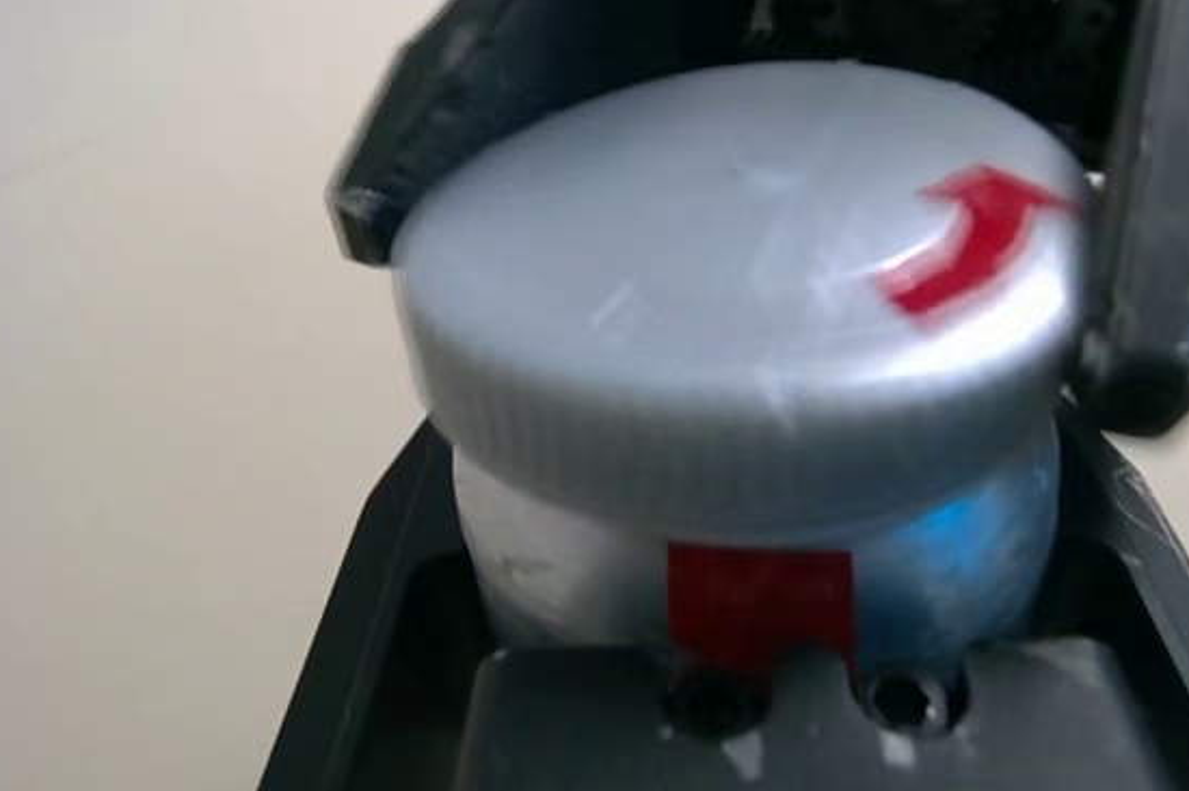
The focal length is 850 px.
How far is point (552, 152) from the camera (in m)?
0.086
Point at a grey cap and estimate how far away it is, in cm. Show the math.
Position in the image: (738, 301)
Edge pixels: (401, 301), (1077, 301)
Size in pixels = 1077 - 401 = 676 px
True size ≈ 5.3 cm
Depth = focal length * true size / size in pixels = 850 * 5.3 / 676 = 6.7 cm
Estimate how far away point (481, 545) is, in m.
0.075
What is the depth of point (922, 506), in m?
0.060
